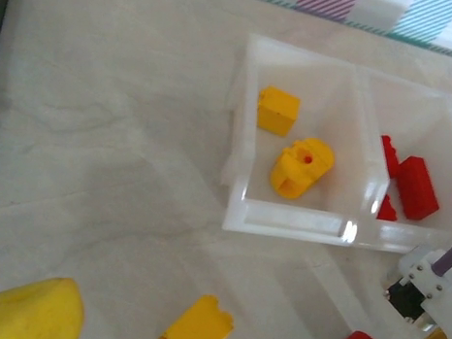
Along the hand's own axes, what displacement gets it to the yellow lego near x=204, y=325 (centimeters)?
The hand-frame displacement from the fingertips to the yellow lego near x=204, y=325 is 4.5 cm left, 14.6 cm down and 11.4 cm forward.
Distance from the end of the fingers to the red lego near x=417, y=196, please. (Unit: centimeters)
Measured at the fingertips, my distance to the red lego near x=417, y=196 is 35.4 cm.
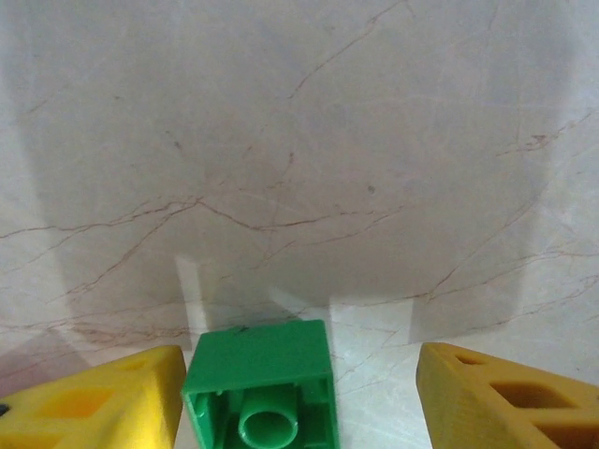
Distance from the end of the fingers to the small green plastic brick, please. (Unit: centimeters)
Measured at the fingertips, my distance to the small green plastic brick is 1.5 cm.
